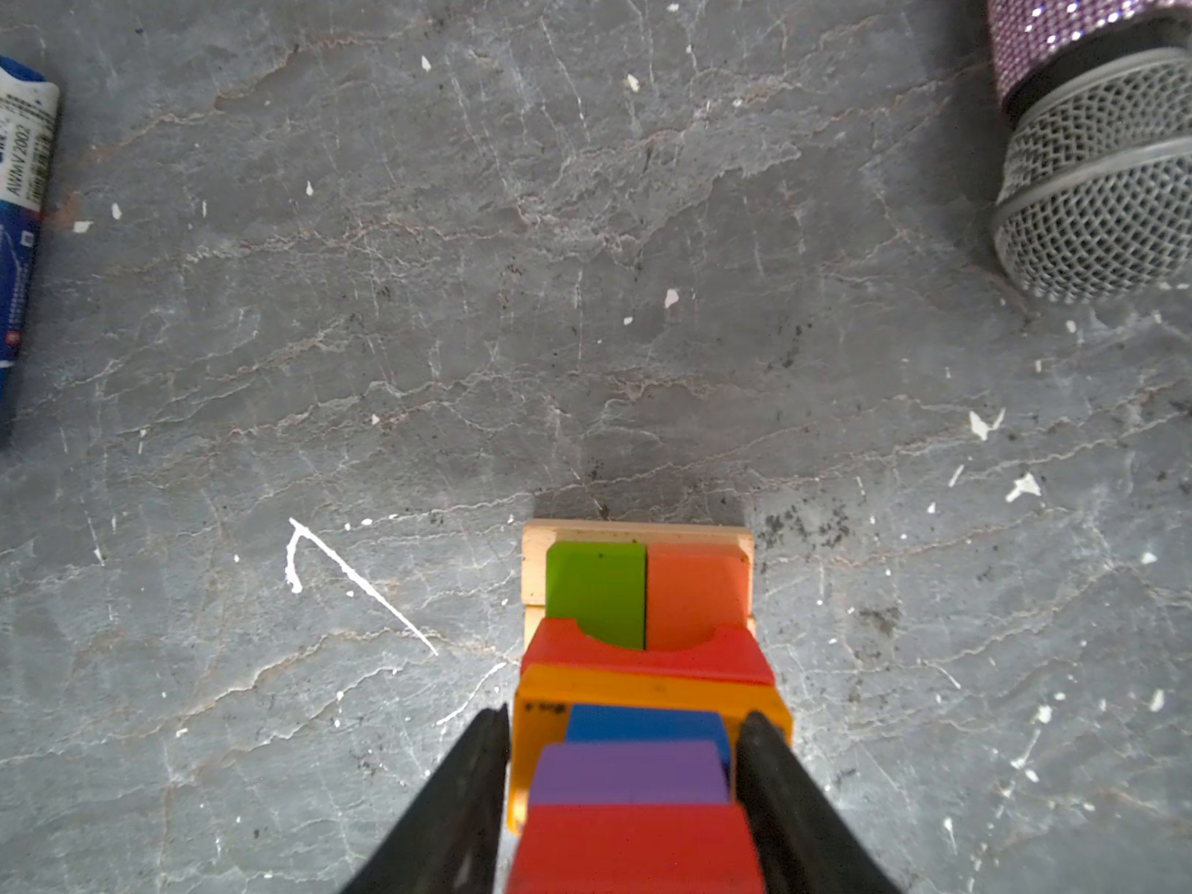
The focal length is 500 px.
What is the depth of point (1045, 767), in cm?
17.0
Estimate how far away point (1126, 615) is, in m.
0.167
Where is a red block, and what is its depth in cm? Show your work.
Pixel: (679, 848)
Opposite edges: (518, 848), (754, 848)
Size in pixels = 754 - 518 = 236 px
Real size ≈ 3.1 cm
Depth = focal length * real size / size in pixels = 500 * 3.1 / 236 = 6.6 cm
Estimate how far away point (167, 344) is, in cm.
18.2
